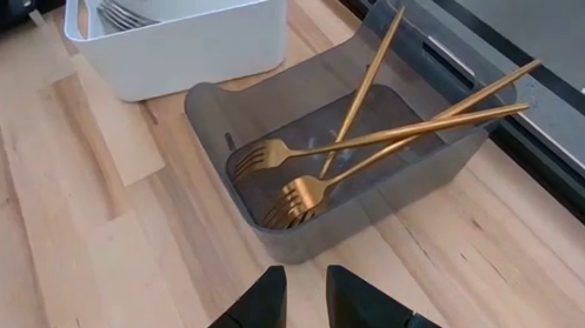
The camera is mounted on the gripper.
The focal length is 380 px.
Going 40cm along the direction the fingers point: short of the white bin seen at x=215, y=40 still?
no
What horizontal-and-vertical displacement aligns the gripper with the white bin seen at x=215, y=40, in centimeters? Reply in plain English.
6.3cm to the left and 8.2cm up, then it's aligned.
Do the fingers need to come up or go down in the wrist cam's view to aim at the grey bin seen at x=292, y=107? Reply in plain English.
Direction: up.
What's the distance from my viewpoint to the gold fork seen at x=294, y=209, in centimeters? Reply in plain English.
Somewhere near 28.1cm.
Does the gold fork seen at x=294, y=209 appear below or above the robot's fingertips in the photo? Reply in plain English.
The gold fork seen at x=294, y=209 appears above the robot's fingertips in the photo.
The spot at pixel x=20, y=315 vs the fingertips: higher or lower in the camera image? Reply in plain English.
In the camera image, the spot at pixel x=20, y=315 appears lower than the fingertips.
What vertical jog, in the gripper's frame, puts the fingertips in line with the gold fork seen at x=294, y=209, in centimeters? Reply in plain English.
The up/down move of the end effector in its own frame that lines it up with the gold fork seen at x=294, y=209 is 4.0cm down.
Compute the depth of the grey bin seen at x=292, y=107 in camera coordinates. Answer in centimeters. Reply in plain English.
About 33.7cm from the camera.
